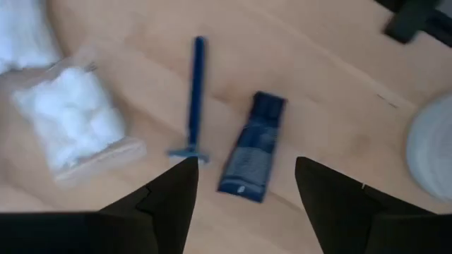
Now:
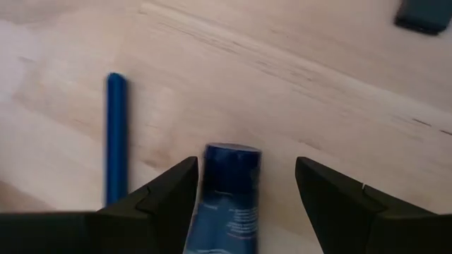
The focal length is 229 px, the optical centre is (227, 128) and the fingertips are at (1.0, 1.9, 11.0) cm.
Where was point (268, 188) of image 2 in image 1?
[283, 121]
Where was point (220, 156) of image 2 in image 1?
[263, 99]
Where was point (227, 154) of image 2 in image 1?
[266, 98]
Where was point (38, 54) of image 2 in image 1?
[143, 14]
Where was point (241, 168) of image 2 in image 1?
[274, 107]
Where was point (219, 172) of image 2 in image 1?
[261, 107]
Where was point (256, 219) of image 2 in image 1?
[277, 136]
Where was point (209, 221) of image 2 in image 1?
[252, 132]
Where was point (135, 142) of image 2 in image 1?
[208, 84]
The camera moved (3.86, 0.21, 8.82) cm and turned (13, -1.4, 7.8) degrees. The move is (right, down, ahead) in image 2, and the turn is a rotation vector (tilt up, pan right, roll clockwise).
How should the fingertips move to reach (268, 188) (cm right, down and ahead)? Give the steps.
In image 1: (283, 121)
Lens distortion: small
Without the rotation = (283, 121) rotated by (-13, 1.4, -7.8) degrees = (292, 165)
Disparity in x = 292 - 268 = 24 px
Pixels from centre = 292 - 227 = 65 px
Depth = (focal length · move right - pixels from centre · move ahead) / disparity = (229 · 3.86 - 65 · 8.82) / 24 = (883.94 - 573.3) / 24 = 310.64 / 24 = 12.9 cm
Right of the camera = (x - centre x) · depth / focal length = (268 - 227) · 12.9 / 229 = 2.3 cm
Down from the camera = (y - centre y) · depth / focal length = (188 - 128) · 12.9 / 229 = 3.4 cm
From the fingertips = (right, down, depth) - fingertips = (2.3, 3.4, 12.9) - (1.0, 1.9, 11.0) = (1.3, 1.5, 1.9) cm
Would the fingertips close on that exact spot? no
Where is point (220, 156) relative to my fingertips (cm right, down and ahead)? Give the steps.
In image 1: (263, 99)
Lens distortion: small
Without the rotation = (263, 99) rotated by (-13, 1.4, -7.8) degrees = (268, 146)
Disparity in x = 268 - 220 = 48 px
Pixels from centre = 268 - 227 = 41 px
Depth = (focal length · move right - pixels from centre · move ahead) / disparity = (229 · 3.86 - 41 · 8.82) / 48 = (883.94 - 361.62) / 48 = 522.32 / 48 = 10.9 cm
Right of the camera = (x - centre x) · depth / focal length = (220 - 227) · 10.9 / 229 = -0.3 cm
Down from the camera = (y - centre y) · depth / focal length = (156 - 128) · 10.9 / 229 = 1.3 cm
From the fingertips = (right, down, depth) - fingertips = (-0.3, 1.3, 10.9) - (1.0, 1.9, 11.0) = (-1.3, -0.6, -0.1) cm
Would the fingertips close on that exact spot? yes
